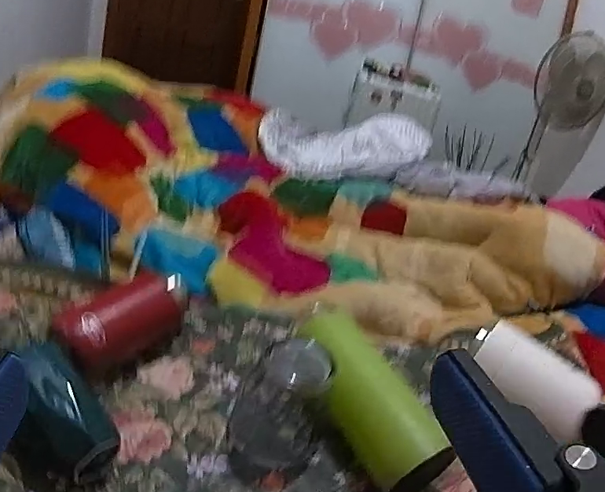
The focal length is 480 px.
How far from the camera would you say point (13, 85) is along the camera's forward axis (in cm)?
93.5

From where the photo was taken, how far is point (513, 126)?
222.2 cm

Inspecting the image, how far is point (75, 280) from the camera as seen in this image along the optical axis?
1.875 feet

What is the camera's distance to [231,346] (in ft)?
1.425

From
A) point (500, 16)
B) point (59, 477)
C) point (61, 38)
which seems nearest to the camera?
point (59, 477)

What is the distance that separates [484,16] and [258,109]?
1.464 m

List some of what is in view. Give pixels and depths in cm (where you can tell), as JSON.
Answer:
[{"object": "red bottle", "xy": [121, 324], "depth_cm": 36.2}, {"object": "dark teal cup", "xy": [67, 410], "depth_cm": 26.8}, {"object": "lime green cup", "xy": [373, 410], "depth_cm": 34.0}, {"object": "rumpled patchwork quilt", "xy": [229, 198], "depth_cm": 83.0}, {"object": "white cup", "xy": [534, 377], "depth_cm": 37.3}, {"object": "clear glass cup", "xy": [282, 410]}]

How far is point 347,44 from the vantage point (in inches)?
81.33

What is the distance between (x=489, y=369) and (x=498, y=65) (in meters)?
2.118

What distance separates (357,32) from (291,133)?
3.857 feet

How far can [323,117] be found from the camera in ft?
7.273

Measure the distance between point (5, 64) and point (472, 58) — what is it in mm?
2115

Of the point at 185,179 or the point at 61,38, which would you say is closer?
the point at 185,179

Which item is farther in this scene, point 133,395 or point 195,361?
point 195,361

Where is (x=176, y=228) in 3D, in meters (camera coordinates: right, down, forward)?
(-0.205, -0.028, 0.772)

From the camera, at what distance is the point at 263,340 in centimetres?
44.9

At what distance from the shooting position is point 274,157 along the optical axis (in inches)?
42.03

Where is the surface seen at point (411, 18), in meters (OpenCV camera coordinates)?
(0.528, -1.022, 2.005)
